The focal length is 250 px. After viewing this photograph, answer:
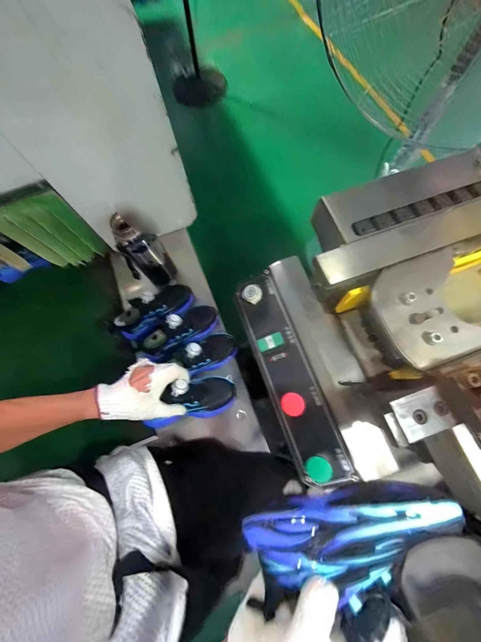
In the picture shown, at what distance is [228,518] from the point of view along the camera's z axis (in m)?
0.496

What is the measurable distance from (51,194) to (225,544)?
808mm

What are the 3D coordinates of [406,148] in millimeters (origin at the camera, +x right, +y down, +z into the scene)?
(531, -548, 792)

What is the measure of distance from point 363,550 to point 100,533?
0.357 m

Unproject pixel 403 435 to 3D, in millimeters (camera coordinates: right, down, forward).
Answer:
(208, 146, 317)

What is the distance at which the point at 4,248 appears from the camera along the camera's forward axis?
2.037 ft

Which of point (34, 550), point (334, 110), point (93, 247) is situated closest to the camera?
point (34, 550)

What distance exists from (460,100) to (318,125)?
120.3cm

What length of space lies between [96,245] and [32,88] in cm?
34.3

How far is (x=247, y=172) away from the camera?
5.543 ft

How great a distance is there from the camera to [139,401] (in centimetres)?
42.5

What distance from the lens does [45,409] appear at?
0.382m

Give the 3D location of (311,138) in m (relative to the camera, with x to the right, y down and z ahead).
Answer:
(0.475, -1.211, 1.655)

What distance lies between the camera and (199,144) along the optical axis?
1400 mm

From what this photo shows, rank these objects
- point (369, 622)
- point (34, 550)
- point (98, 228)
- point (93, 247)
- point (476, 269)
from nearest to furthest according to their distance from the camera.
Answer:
1. point (369, 622)
2. point (34, 550)
3. point (476, 269)
4. point (98, 228)
5. point (93, 247)

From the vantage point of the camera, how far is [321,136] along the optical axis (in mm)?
1641

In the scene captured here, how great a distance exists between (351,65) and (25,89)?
74.6 centimetres

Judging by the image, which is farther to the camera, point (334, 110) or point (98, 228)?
point (334, 110)

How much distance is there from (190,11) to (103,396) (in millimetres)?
2451

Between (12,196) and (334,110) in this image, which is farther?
(334,110)

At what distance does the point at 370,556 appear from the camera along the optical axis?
0.705ft

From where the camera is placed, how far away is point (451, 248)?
0.403 meters

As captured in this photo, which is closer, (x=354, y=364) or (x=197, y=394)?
(x=354, y=364)
